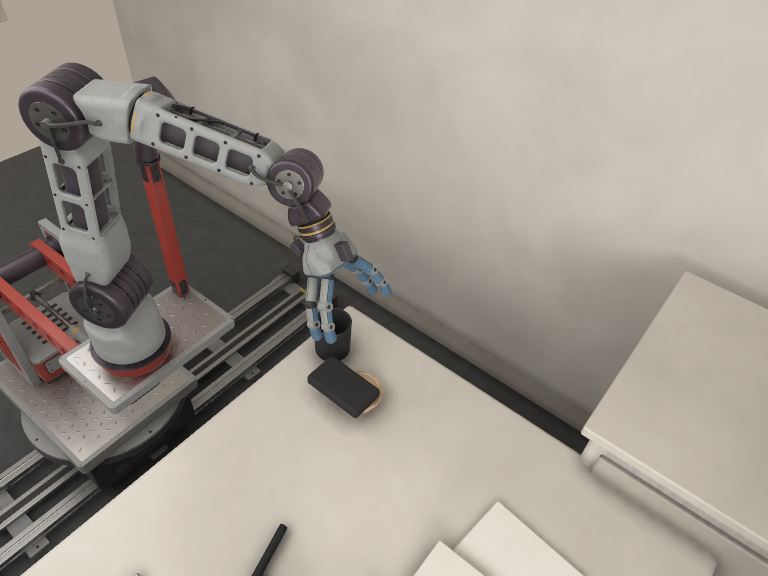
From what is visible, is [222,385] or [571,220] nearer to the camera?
[571,220]

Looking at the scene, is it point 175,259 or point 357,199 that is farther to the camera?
point 357,199

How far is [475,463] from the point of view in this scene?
1190 millimetres

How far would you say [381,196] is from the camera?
2.169 meters

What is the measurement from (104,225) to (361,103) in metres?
1.099

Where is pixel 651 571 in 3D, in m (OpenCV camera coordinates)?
(0.475, 0.503, 1.062)

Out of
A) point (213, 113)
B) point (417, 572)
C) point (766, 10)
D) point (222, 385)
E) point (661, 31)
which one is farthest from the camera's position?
point (213, 113)

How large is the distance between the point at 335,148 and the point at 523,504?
1.467 m

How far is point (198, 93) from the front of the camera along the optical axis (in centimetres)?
256.1

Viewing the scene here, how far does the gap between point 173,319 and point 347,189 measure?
99.4cm

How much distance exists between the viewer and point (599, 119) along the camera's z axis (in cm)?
149.7

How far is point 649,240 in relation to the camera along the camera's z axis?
5.206 ft

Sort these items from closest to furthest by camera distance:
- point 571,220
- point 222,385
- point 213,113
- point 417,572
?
point 417,572 → point 571,220 → point 222,385 → point 213,113

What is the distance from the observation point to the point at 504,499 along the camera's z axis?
3.742 feet

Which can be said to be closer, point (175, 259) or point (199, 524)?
point (199, 524)

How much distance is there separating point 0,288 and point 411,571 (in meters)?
1.277

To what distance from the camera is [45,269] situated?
8.312ft

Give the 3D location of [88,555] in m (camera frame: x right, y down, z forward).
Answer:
(-0.504, 0.457, 1.022)

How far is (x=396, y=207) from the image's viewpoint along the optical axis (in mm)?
2149

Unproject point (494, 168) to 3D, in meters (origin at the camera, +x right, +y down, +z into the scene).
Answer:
(0.329, -0.356, 1.782)

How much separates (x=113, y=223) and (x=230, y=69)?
1.415 metres

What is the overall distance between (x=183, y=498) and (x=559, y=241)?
123.2cm

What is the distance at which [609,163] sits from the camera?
1542 millimetres
